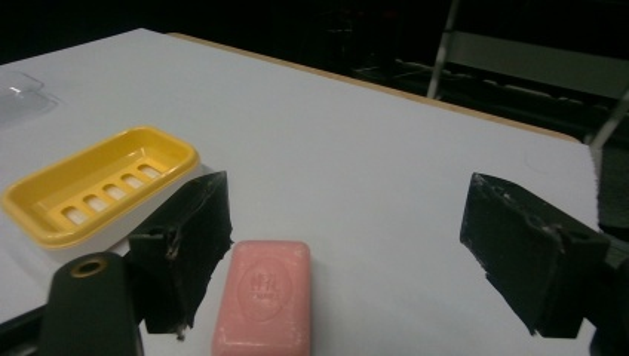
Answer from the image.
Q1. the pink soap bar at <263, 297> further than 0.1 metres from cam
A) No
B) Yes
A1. B

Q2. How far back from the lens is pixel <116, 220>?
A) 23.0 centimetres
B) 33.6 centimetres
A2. A

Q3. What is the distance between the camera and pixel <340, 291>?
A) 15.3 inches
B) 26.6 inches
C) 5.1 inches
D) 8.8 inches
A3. D

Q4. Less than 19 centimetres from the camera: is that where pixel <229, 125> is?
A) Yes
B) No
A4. B

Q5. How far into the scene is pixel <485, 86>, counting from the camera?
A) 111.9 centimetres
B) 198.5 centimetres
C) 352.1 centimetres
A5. B

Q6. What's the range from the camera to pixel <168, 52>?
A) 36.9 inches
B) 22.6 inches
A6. B

